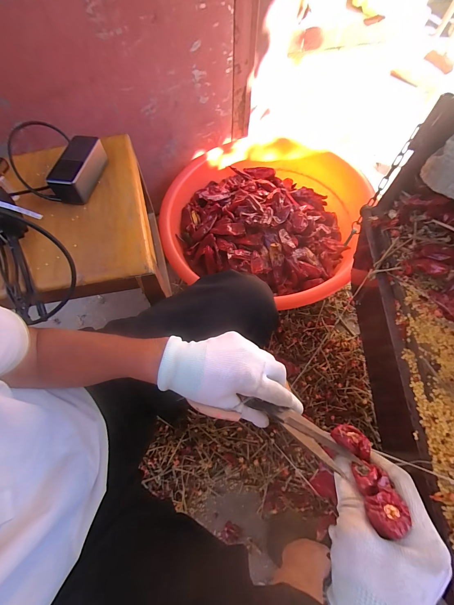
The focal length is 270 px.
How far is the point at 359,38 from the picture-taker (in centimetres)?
103.8

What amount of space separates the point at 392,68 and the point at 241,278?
1.622 m

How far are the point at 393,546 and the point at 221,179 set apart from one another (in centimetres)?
92.2

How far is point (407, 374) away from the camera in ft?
1.139

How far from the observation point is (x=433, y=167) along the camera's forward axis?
12.97 inches

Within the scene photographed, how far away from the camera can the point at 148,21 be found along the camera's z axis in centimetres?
56.4

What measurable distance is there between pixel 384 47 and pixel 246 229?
1.158 m

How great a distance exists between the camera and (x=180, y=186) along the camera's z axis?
2.633ft

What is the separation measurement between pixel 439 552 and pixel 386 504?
0.122ft

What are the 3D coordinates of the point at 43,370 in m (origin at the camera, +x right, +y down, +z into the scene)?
(-0.223, 0.083, 0.332)

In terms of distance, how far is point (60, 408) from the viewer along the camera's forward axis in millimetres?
360

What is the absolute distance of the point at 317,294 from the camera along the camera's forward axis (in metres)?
0.621

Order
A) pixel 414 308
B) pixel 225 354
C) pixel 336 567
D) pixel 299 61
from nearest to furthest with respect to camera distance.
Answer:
pixel 336 567, pixel 225 354, pixel 414 308, pixel 299 61

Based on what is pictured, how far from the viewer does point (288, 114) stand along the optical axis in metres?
1.159

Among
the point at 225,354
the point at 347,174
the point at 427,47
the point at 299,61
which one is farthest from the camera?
the point at 427,47

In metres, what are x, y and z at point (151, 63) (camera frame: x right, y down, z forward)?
(-0.172, -0.550, 0.625)

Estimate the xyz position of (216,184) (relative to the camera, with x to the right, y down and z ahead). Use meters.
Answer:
(-0.033, -0.383, 0.888)

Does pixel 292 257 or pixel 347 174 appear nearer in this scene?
pixel 292 257

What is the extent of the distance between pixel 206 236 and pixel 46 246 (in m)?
0.402

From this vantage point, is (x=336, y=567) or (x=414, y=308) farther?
(x=414, y=308)

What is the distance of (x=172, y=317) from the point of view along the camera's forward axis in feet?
1.329

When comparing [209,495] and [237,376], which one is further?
[209,495]

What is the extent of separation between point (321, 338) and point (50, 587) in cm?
69.6
